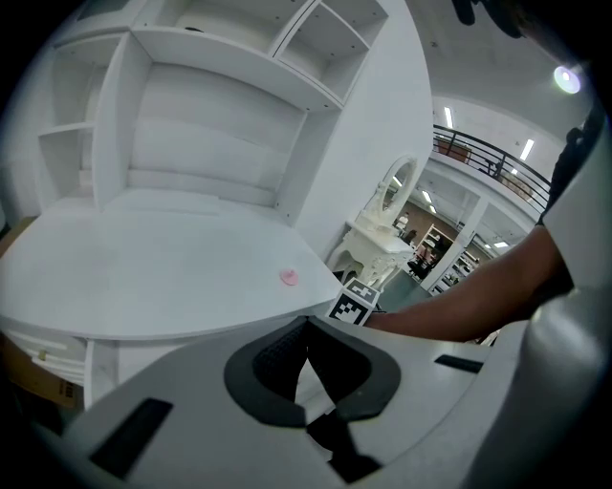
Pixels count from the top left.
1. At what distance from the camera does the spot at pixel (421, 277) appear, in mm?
Somewhere near 2868 mm.
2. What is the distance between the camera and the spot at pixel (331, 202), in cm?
Maybe 99.4 cm.
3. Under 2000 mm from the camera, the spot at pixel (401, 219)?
No
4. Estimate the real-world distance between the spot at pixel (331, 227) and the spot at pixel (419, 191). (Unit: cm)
~497.4 cm
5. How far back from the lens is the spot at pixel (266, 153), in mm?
It's roughly 585 mm from the lens.
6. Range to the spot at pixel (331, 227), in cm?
Close to 116.2 cm.
